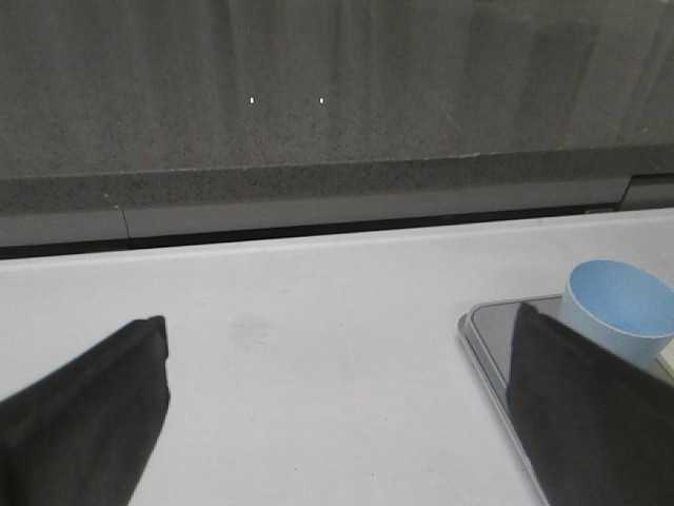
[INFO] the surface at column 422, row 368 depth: 44.6 centimeters
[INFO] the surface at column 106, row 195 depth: 50.8 centimeters
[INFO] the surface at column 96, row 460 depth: 7.9 centimeters
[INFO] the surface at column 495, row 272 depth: 55.0 centimeters
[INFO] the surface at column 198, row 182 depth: 51.6 centimeters
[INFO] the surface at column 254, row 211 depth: 55.4 centimeters
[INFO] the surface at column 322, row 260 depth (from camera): 55.1 centimeters
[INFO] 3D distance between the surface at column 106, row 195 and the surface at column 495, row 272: 40.3 centimeters
